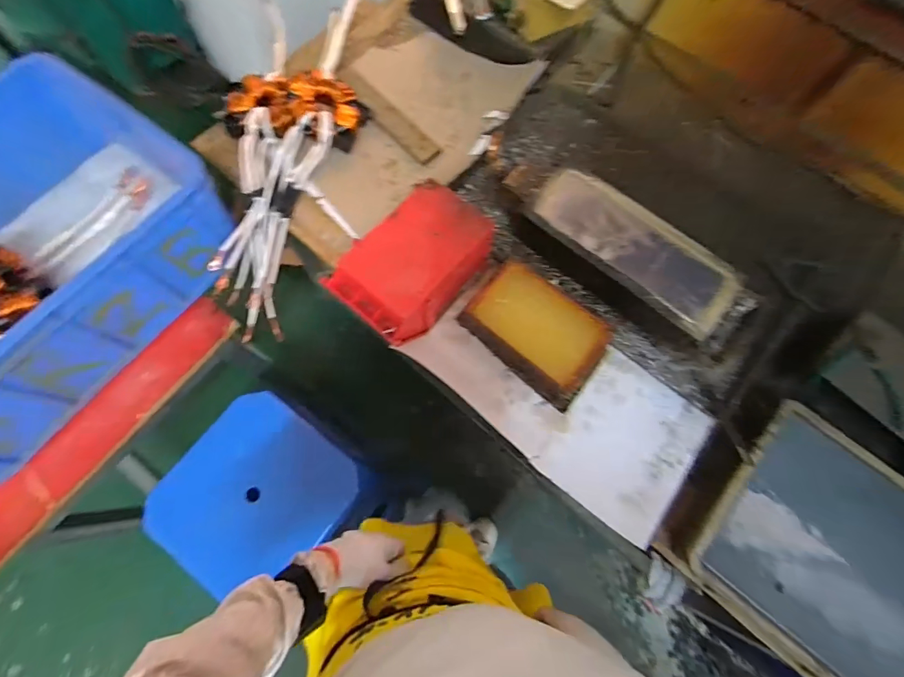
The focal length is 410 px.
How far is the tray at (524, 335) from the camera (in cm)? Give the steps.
Edges: (481, 287), (591, 374)
Actual size ≈ 22.2 cm
Apparent size = sqrt((591 - 481)^2 + (374 - 287)^2) = 140 px
Distance from the camera = focal length * actual size / apparent size = 410 * 22.2 / 140 = 65.0 cm
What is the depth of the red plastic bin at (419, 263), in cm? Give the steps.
Edges: (465, 200), (363, 320)
Actual size ≈ 24.7 cm
Apparent size = sqrt((465 - 363)^2 + (320 - 200)^2) = 157 px
Distance from the camera = focal length * actual size / apparent size = 410 * 24.7 / 157 = 64.5 cm
